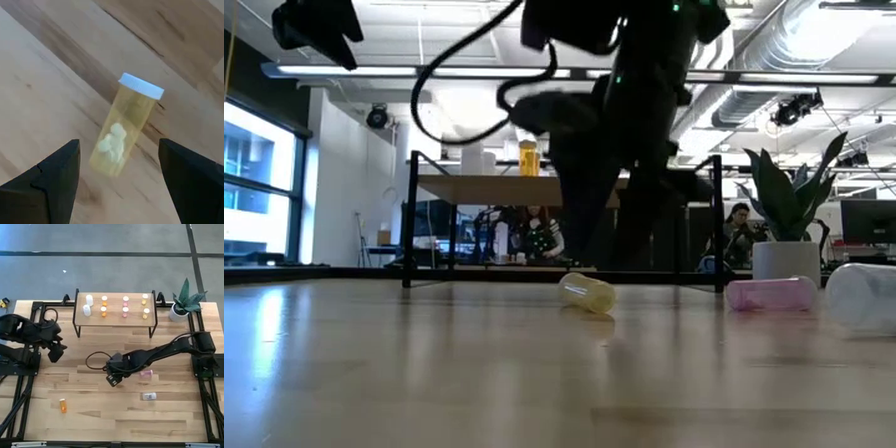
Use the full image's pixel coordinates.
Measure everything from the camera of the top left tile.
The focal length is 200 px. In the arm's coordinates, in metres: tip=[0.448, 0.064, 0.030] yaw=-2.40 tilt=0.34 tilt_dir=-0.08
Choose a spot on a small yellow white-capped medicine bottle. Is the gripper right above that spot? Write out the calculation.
Small yellow white-capped medicine bottle: pixel (122, 127)
Going straight down, the gripper lands at: (129, 134)
Offset right in the image ≈ -0.004 m
Offset up in the image ≈ 0.005 m
Image right, in the arm's axes = (cos(yaw), sin(yaw)) = (cos(-2.40), sin(-2.40)) = (-0.737, -0.675)
Image up, in the arm's axes = (-sin(yaw), cos(yaw)) = (0.675, -0.737)
Move = offset right × image right + offset up × image up = -0.004 × (-0.737, -0.675) + 0.005 × (0.675, -0.737) = (0.006, -0.001) m
Goal = tip + move = (0.448, 0.064) + (0.006, -0.001) = (0.454, 0.063) m
Length of the move = √(0.006² + (-0.001)²) = 0.006 m
Lined up (within 0.02 m)? 0.006 < 0.02, so yes
